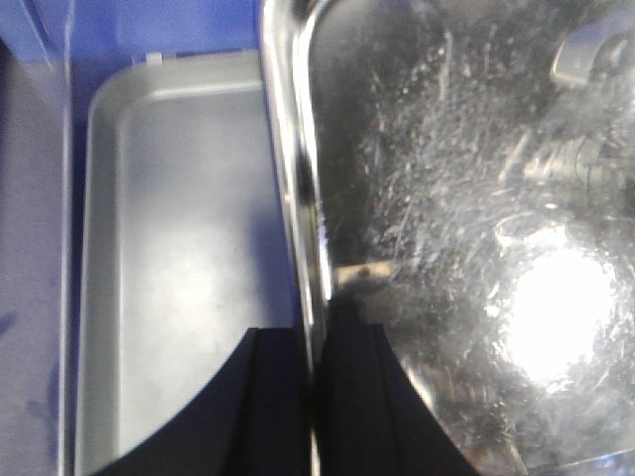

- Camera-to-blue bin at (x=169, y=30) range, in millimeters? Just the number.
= 246
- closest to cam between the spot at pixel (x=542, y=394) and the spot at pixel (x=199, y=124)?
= spot at pixel (x=542, y=394)
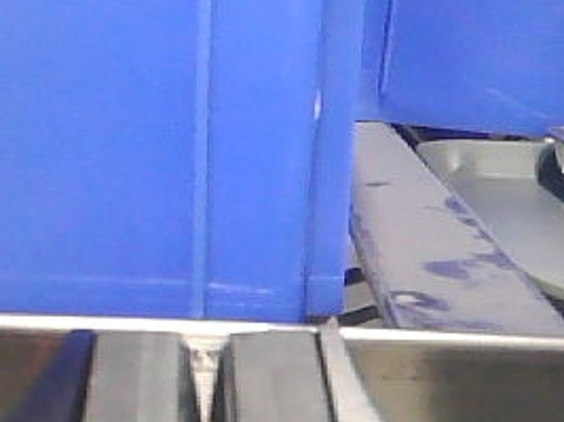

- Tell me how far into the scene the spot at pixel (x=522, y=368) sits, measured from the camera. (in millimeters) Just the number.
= 235
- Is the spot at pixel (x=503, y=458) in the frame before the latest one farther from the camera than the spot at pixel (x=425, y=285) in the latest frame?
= No
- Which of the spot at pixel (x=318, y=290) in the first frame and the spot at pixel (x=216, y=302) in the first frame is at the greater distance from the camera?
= spot at pixel (x=216, y=302) in the first frame
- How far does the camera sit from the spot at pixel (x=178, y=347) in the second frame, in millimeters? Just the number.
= 105
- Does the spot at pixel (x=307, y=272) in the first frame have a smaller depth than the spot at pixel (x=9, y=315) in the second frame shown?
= Yes
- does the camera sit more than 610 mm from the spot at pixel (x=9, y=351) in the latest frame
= No
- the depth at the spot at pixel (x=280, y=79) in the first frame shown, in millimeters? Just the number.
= 141
